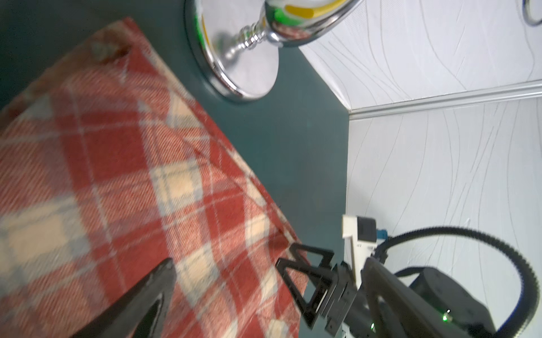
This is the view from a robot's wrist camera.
can u tell if the cloth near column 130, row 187 is left or right of gripper
A. right
B. left
B.
How far away along the pointing direction is the cloth from the gripper fingertips?
A. 15.3 cm
B. 33.5 cm
C. 73.0 cm
D. 7.0 cm
D.
